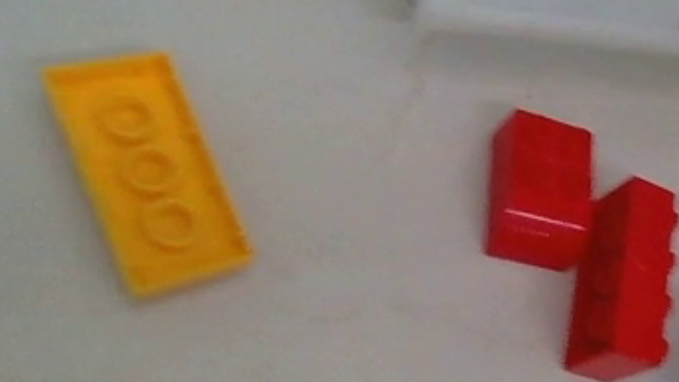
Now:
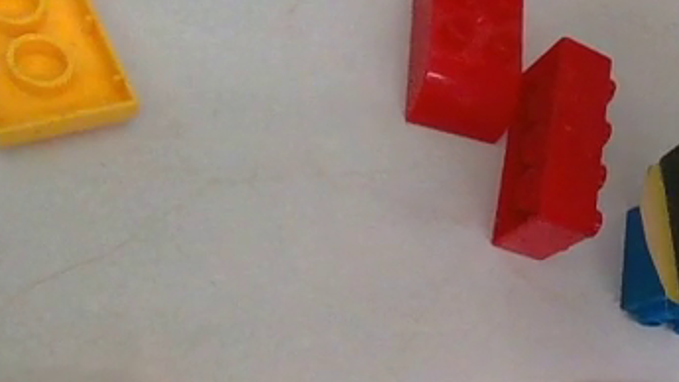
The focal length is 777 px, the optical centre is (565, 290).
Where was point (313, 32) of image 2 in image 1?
[403, 176]
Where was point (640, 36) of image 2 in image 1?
out of view
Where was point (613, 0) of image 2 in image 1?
[673, 128]
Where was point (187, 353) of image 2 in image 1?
out of view
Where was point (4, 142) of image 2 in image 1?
[139, 297]
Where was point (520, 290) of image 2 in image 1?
out of view
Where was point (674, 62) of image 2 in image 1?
out of view
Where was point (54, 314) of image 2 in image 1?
out of view
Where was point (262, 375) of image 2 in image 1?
out of view
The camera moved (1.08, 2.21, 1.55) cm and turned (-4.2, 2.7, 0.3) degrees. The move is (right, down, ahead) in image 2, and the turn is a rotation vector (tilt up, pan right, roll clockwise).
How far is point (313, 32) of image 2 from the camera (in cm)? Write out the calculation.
Same point in image 1: (403, 176)
Lens distortion: small
Without the rotation = (403, 176) rotated by (4.2, -2.7, -0.3) degrees = (361, 116)
Parallax in y = 116 - 32 = 84 px
Pixels from centre = 116 - 290 = -174 px
Depth = (focal length × move down - pixels from centre × move ahead) / parallax = (777 × 2.21 - (-174) × 1.55) / 84 = (1717.17 - (-269.7)) / 84 = 1986.87 / 84 = 23.7 cm
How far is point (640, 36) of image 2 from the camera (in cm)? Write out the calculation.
Same point in image 1: out of view, so can't triangulate
Estimated depth ≈ 30.6 cm
